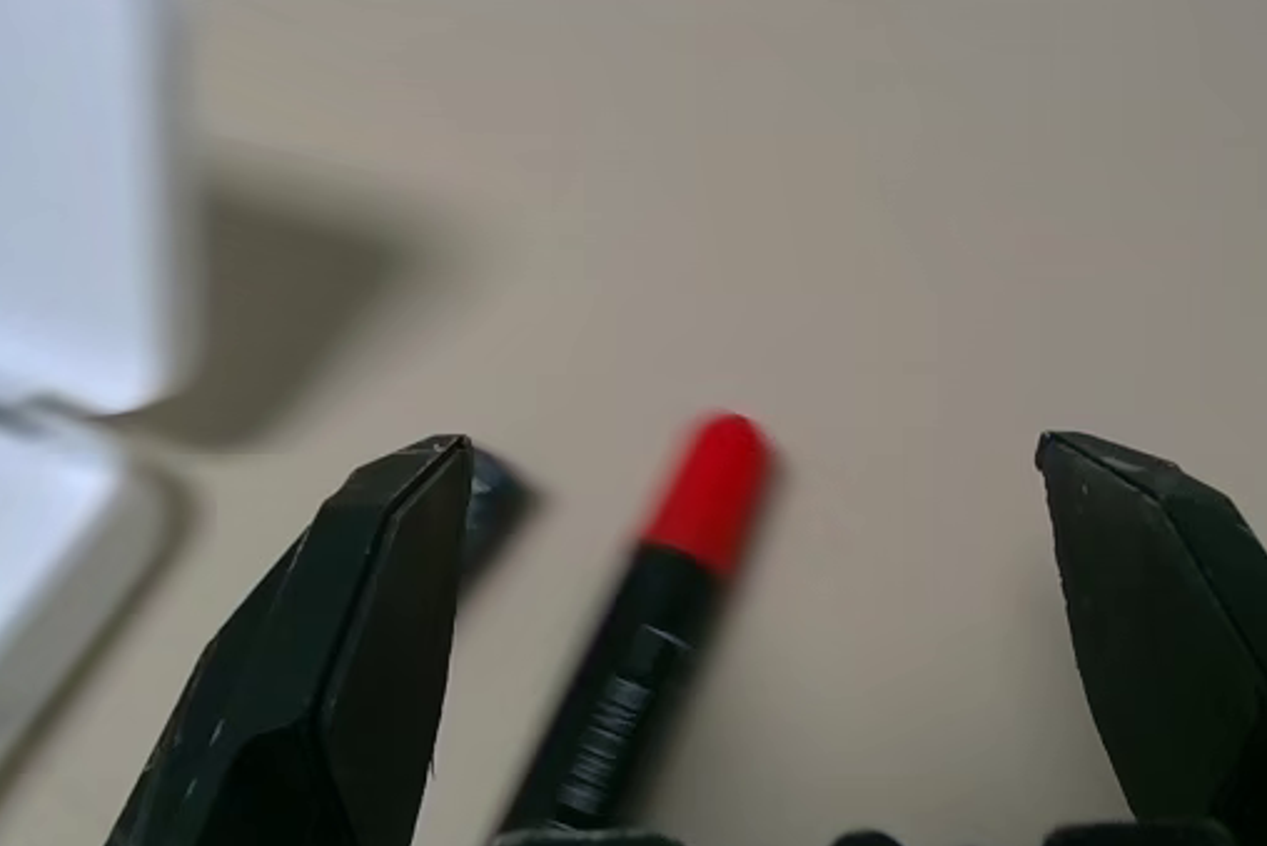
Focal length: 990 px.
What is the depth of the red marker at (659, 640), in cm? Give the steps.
True size ≈ 1.6 cm
Opposite edges: (606, 615), (692, 655)
Size in the image = √((692 − 606)² + (655 − 615)²) = 95 px
Distance = focal length × true size / size in the image = 990 × 1.6 / 95 = 16.7 cm
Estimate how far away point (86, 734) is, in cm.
16.5
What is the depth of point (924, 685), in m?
0.163
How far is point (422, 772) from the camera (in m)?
0.100
